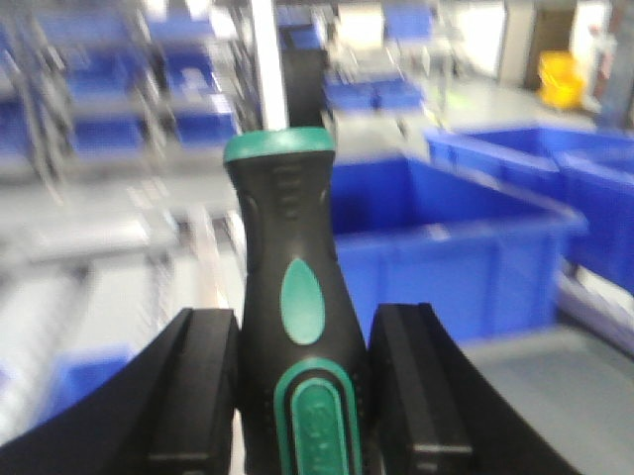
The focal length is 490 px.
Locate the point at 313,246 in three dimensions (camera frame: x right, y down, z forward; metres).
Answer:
(0.002, 0.007, 0.108)

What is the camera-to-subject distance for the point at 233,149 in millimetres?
109

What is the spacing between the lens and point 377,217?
99.1cm

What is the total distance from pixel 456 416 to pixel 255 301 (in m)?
0.046

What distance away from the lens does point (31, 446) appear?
0.066m

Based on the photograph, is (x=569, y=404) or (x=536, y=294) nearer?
(x=569, y=404)

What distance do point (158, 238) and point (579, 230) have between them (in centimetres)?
78.4

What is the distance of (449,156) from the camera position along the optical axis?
44.89 inches

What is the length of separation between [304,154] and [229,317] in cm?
3.9

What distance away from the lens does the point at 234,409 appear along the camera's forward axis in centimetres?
10.1

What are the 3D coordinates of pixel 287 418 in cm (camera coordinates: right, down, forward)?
(-0.4, 4.0, 9.6)

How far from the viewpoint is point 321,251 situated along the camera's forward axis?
108mm

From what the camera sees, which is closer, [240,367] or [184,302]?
[240,367]

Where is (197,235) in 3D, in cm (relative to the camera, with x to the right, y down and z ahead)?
(-22.6, 3.8, 100.8)

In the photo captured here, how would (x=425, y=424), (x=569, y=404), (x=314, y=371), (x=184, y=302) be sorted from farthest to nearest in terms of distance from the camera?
(x=184, y=302), (x=569, y=404), (x=314, y=371), (x=425, y=424)

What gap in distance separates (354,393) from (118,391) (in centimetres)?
4.5

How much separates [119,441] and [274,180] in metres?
0.059

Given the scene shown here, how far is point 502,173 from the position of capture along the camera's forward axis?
951mm

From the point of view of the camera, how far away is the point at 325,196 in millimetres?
112

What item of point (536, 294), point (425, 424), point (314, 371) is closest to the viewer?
point (425, 424)

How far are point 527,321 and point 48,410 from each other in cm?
58.7

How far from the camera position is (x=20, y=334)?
29.30 inches
